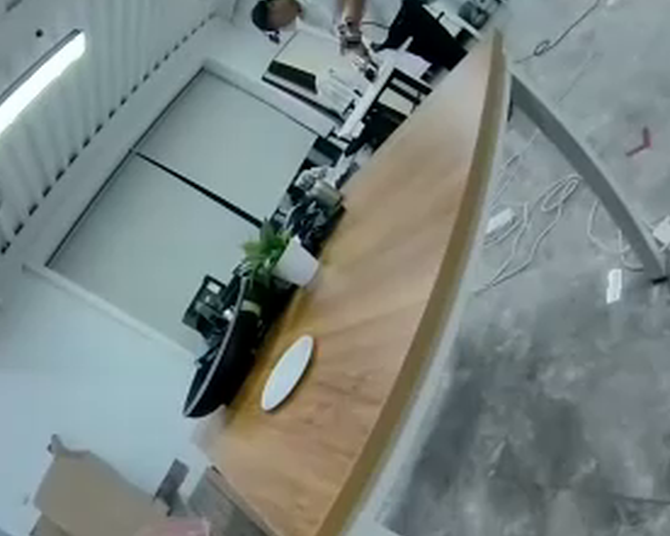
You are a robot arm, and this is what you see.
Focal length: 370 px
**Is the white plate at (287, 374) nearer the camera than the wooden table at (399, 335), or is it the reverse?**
The wooden table, it seems.

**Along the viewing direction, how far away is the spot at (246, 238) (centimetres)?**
Maybe 424.1 cm.

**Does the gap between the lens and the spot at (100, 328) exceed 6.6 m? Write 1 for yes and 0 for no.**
0

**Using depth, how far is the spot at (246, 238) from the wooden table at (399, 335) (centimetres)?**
~395.5 cm

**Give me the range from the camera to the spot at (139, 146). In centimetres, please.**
403.8 cm from the camera.

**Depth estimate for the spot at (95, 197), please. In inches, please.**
Close to 139.7 in.

